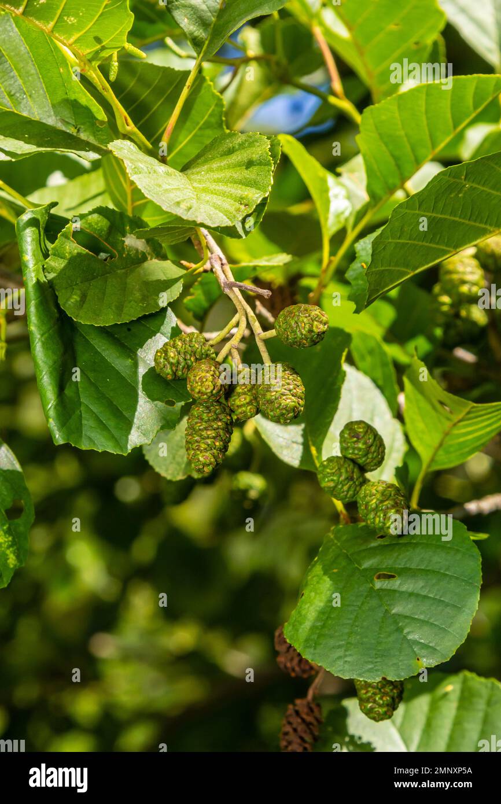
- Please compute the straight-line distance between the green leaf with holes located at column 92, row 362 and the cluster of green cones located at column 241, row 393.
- about 3.8 cm
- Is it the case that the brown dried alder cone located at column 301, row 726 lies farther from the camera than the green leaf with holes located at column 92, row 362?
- yep
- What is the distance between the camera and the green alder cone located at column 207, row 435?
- about 24.5 cm
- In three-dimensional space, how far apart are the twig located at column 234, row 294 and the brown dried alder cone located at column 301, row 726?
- about 15.3 cm
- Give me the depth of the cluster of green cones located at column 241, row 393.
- about 24.9 cm
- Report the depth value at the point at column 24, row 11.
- about 24.5 cm
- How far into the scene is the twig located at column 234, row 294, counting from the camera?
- about 24.1 cm
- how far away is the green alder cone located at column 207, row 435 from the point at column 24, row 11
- about 10.7 cm
